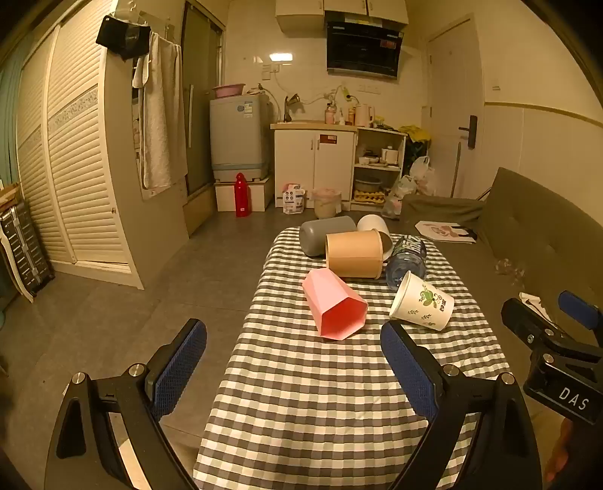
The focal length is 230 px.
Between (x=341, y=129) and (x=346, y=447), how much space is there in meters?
2.071

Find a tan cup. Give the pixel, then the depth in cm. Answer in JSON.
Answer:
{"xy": [354, 254], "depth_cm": 35.6}

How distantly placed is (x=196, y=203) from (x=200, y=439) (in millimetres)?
1656

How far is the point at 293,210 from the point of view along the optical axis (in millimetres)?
2035

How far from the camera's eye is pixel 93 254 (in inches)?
42.12

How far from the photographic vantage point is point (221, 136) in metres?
1.746

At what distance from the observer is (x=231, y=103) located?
5.189 ft

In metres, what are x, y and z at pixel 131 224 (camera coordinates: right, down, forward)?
(-0.833, -0.176, 0.984)

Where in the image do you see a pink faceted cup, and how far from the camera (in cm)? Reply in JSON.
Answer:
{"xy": [334, 305], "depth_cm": 25.5}

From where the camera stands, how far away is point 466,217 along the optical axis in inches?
42.45

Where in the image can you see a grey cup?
(324,233)

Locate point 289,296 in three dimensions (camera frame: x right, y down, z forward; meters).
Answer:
(-0.005, 0.060, 0.356)

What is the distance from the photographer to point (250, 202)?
80.35 inches

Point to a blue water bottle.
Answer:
(407, 260)

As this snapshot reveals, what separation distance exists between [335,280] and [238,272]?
3.480 feet

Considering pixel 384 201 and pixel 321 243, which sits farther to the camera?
pixel 384 201

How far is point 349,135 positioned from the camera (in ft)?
5.788

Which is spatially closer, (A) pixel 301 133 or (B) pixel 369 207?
(A) pixel 301 133

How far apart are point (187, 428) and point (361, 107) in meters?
2.475

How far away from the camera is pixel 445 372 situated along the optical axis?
0.208ft

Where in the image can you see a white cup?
(373,224)

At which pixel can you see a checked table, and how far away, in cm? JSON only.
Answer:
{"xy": [302, 396], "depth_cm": 21.4}

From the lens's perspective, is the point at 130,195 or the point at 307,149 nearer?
the point at 130,195
